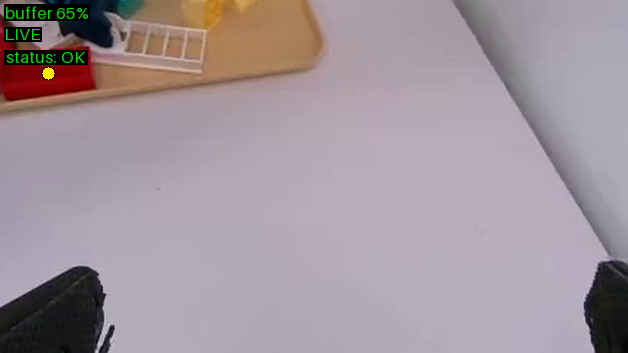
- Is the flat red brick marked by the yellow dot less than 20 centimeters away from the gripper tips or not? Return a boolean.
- False
